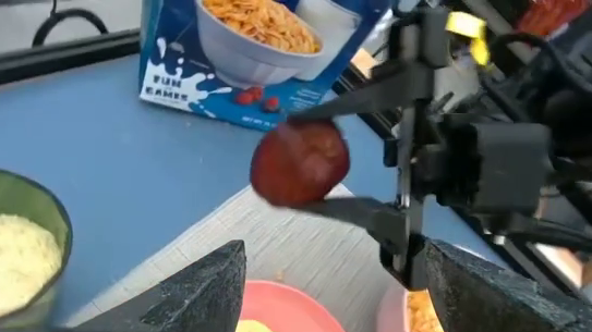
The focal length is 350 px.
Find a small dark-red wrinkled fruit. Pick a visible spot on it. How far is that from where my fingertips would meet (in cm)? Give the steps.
Where the fingertips would meet: at (339, 260), depth ≈ 11.0 cm
Small dark-red wrinkled fruit: at (300, 162), depth ≈ 22.2 cm
Ahead = object depth − fingertip depth = 22.2 − 11.0 = 11.2 cm
Right of the fingertips ≈ -1.4 cm
Down from the fingertips ≈ -4.2 cm
Total distance = √(ahead² + right² + down²) = √(11.2² + (-1.4)² + (-4.2)²) = 12.0 cm
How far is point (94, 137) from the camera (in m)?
0.34
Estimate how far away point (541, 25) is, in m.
0.65
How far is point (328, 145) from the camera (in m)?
0.23
